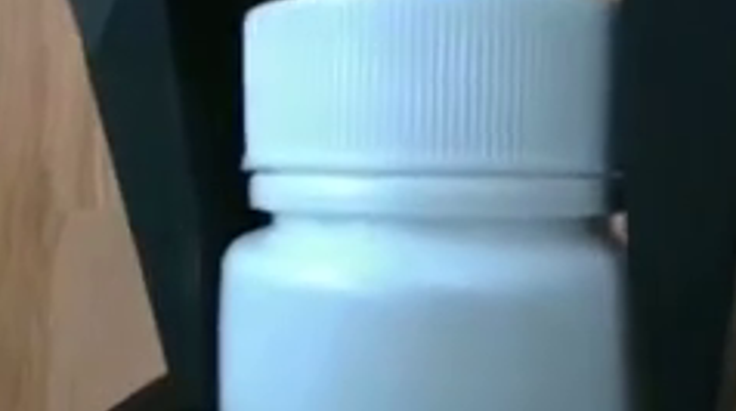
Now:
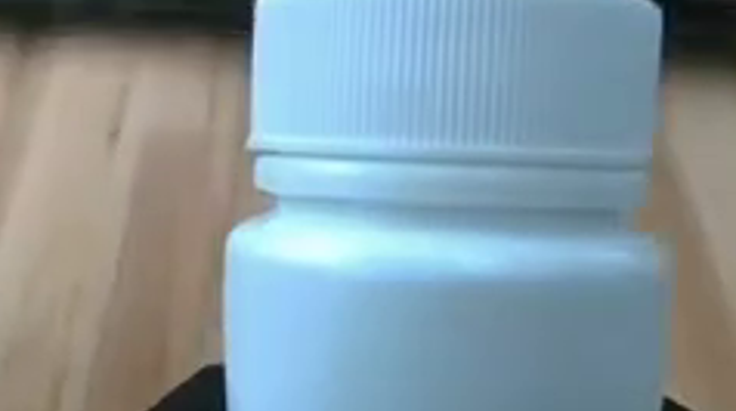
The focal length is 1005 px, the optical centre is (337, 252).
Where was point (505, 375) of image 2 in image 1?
moved
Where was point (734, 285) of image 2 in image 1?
hidden
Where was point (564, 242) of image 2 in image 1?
moved
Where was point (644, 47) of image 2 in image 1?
moved
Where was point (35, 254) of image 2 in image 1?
out of view
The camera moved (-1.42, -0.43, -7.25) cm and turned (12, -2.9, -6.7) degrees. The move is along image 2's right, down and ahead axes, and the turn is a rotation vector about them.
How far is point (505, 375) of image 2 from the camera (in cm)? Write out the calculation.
Same point in image 1: it moved, so can't triangulate
Depth by eye ≈ 7.6 cm
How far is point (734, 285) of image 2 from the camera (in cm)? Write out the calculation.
Same point in image 1: hidden, so can't triangulate
Depth by eye ≈ 50.0 cm
